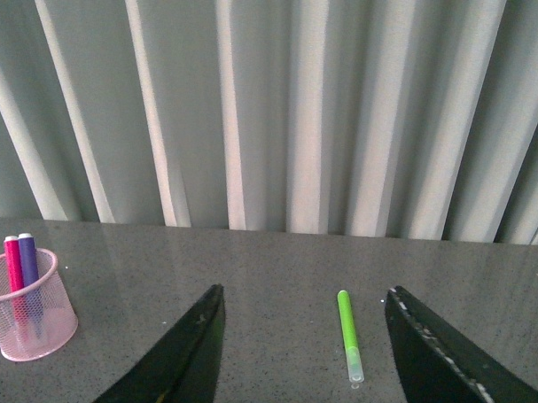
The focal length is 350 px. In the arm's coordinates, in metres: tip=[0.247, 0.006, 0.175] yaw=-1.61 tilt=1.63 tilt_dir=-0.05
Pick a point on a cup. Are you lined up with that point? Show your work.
Cup: pixel (29, 305)
Going straight down, the gripper lands: below the picture
Offset right in the picture ≈ -0.267 m
Offset up in the picture ≈ 0.210 m
Picture right, in the arm's axes = (cos(yaw), sin(yaw)) = (cos(-1.61), sin(-1.61)) = (-0.039, -0.999)
Picture up, in the arm's axes = (-sin(yaw), cos(yaw)) = (0.999, -0.039)
Move = offset right × picture right + offset up × picture up = -0.267 × (-0.039, -0.999) + 0.210 × (0.999, -0.039) = (0.220, 0.259) m
New position = tip + move = (0.247, 0.006) + (0.220, 0.259) = (0.467, 0.265) m
Distance to move = √(0.220² + 0.259²) = 0.340 m
Lined up (within 0.02 m)? 0.340 ≥ 0.02, so no
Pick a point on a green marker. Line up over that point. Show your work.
Green marker: pixel (349, 333)
Going straight down, the gripper lands: below the picture
Offset right in the picture ≈ 0.080 m
Offset up in the picture ≈ 0.234 m
Picture right, in the arm's axes = (cos(yaw), sin(yaw)) = (cos(-1.61), sin(-1.61)) = (-0.039, -0.999)
Picture up, in the arm's axes = (-sin(yaw), cos(yaw)) = (0.999, -0.039)
Move = offset right × picture right + offset up × picture up = 0.080 × (-0.039, -0.999) + 0.234 × (0.999, -0.039) = (0.231, -0.089) m
New position = tip + move = (0.247, 0.006) + (0.231, -0.089) = (0.478, -0.083) m
Distance to move = √(0.231² + (-0.089)²) = 0.248 m
Lined up to begin with (within 0.02 m)? 0.248 ≥ 0.02, so no
